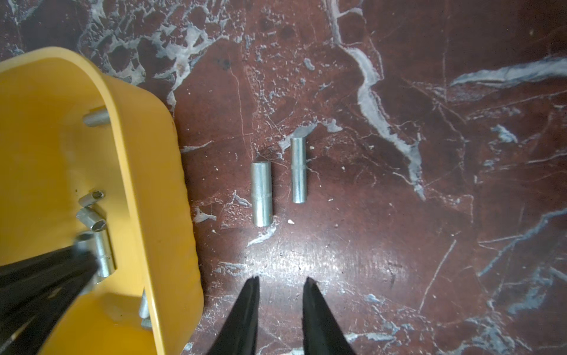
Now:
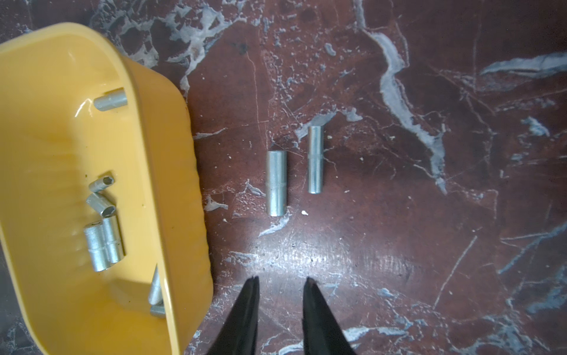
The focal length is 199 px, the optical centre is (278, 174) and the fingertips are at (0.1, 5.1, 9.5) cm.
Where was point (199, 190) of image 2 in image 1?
[187, 202]
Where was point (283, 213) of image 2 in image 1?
[270, 222]
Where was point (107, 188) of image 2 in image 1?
[97, 203]
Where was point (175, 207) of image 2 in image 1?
[161, 221]
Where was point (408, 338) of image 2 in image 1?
[396, 343]
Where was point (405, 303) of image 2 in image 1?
[391, 308]
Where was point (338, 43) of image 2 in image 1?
[317, 58]
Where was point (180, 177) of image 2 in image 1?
[168, 190]
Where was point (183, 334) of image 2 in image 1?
[172, 346]
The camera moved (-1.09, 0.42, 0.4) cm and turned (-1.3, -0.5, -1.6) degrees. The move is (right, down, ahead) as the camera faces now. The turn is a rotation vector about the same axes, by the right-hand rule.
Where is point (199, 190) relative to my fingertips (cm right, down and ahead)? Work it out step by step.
Match in image 1: (187, 202)
Lens distortion: small
With the camera's turn undone = (187, 202) rotated by (1.3, 0.5, 1.6) degrees = (189, 195)
Shift in x = 189 − 199 = -10 px
Pixels from centre = 189 − 278 = -89 px
Depth = (focal length × move right − pixels from centre × move ahead) / shift = (199 × (-1.09) − (-89) × 0.4) / (-10) = (-216.91 − (-35.6)) / (-10) = -181.31 / (-10) = 18.1 cm
Right of the camera ≈ -7.2 cm
Down from the camera ≈ 1.3 cm
From the fingertips = (right, down, depth) − fingertips = (-7.2, 1.3, 18.1) − (0.1, 5.1, 9.5) = (-7.3, -3.8, 8.6) cm
Would the fingertips close on that exact spot? no
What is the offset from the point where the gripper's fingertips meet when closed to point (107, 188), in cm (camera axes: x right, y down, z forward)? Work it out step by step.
Match in image 1: (97, 203)
Lens distortion: small
With the camera's turn undone = (97, 203) rotated by (1.3, 0.5, 1.6) degrees = (100, 193)
Shift in x = 100 − 107 = -7 px, too small to triangulate
Estimated depth ≈ 21.3 cm
Right of the camera = (x − centre x) × depth / focal length = (107 − 278) × 21.3 / 199 = -18.3 cm
Down from the camera = (y − centre y) × depth / focal length = (188 − 174) × 21.3 / 199 = 1.5 cm
From the fingertips = (right, down, depth) − fingertips = (-18.3, 1.5, 21.3) − (0.1, 5.1, 9.5) = (-18.4, -3.6, 11.8) cm
Would the fingertips close on that exact spot? no
